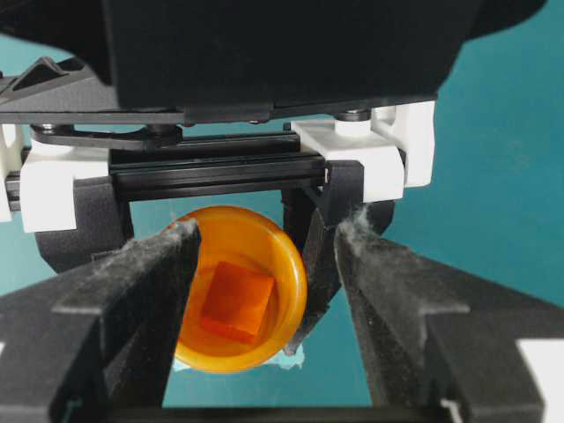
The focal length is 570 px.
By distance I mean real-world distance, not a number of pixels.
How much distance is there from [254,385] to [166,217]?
10.4cm

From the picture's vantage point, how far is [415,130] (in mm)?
173

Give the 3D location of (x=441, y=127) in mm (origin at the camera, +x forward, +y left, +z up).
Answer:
(357, -102, 57)

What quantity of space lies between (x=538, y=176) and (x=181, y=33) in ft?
1.117

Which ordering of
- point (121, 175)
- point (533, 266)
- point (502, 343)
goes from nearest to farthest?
point (502, 343) → point (121, 175) → point (533, 266)

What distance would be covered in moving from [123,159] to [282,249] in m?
0.056

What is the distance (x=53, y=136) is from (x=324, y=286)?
0.097 metres

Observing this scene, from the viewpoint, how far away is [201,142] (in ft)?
0.592

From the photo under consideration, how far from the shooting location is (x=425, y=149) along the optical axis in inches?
6.88

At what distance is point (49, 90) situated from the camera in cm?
15.0

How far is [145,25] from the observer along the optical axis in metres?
0.056

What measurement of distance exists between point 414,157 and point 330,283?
0.165 feet

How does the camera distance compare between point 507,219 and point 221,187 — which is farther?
point 507,219

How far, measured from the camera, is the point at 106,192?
0.156m

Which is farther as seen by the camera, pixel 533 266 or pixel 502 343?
pixel 533 266

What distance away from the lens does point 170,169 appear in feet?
0.538

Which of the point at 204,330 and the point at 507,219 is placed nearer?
the point at 204,330

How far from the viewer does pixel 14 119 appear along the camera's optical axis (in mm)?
151

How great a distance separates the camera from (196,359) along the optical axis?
0.166m

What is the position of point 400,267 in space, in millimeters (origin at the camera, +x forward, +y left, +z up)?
(106, -23, -9)

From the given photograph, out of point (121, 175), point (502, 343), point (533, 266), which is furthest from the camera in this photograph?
point (533, 266)

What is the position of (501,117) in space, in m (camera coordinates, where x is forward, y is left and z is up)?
(0.363, -0.142, 0.065)
